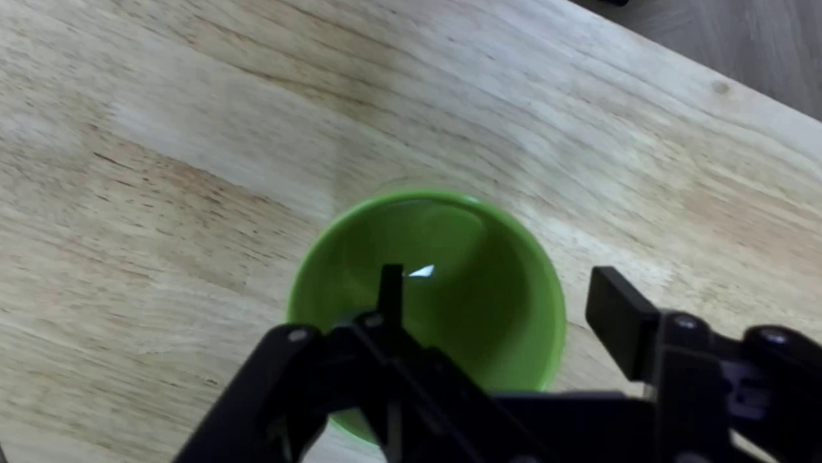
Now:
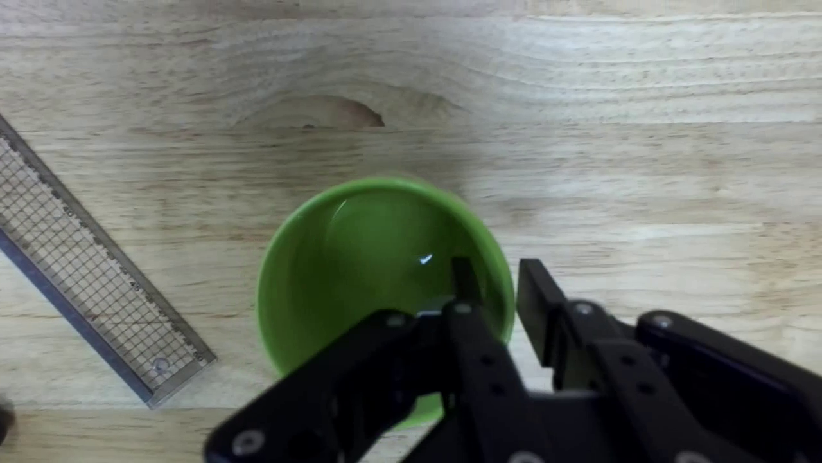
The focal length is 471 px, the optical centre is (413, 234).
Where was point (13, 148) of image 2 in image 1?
out of view
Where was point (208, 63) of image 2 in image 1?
[140, 296]
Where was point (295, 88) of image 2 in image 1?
[213, 347]
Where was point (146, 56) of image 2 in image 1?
[84, 266]
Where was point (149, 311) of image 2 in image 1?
out of view
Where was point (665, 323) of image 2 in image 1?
on the gripper
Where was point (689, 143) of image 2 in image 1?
out of view
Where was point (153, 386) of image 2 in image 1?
out of view
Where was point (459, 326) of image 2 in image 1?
on the gripper
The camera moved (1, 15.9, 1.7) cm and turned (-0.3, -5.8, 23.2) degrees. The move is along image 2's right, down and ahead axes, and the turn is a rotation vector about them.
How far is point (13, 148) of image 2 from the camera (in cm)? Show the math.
In image 1: out of view, so can't triangulate
Estimated depth ≈ 23.7 cm
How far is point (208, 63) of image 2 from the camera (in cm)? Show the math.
In image 1: (140, 296)
Lens distortion: small
With the camera's turn undone = (140, 296) rotated by (0.3, 5.8, -23.2) degrees = (242, 379)
Shift in y = 379 - 63 = 316 px
Pixels from centre = 379 - 234 = 145 px
Depth = (focal length * move down - pixels from centre * move ahead) / shift = (471 * 15.9 - 145 * 1.7) / 316 = (7488.9 - 246.5) / 316 = 7242.4 / 316 = 22.9 cm
